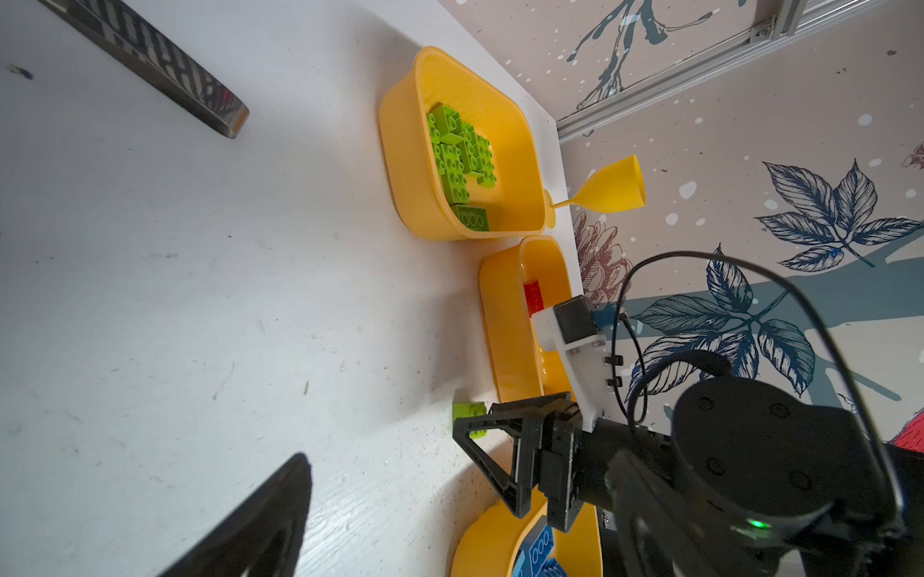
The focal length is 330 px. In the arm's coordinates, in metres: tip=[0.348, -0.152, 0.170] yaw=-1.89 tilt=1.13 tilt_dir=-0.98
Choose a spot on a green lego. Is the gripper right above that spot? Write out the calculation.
Green lego: pixel (473, 215)
Spot straight below the gripper: (236, 437)
Offset right in the picture ~ 0.210 m
Offset up in the picture ~ 0.218 m
Picture right, in the arm's axes = (cos(yaw), sin(yaw)) = (cos(-1.89), sin(-1.89)) = (-0.314, -0.949)
Picture up, in the arm's axes = (-sin(yaw), cos(yaw)) = (0.949, -0.314)
Move = offset right * picture right + offset up * picture up = 0.210 * (-0.314, -0.949) + 0.218 * (0.949, -0.314) = (0.141, -0.268) m
New position = tip + move = (0.348, -0.152) + (0.141, -0.268) = (0.489, -0.420) m
Distance to move = sqrt(0.141**2 + (-0.268)**2) = 0.303 m
Lined up (within 0.02 m)? 0.303 >= 0.02, so no
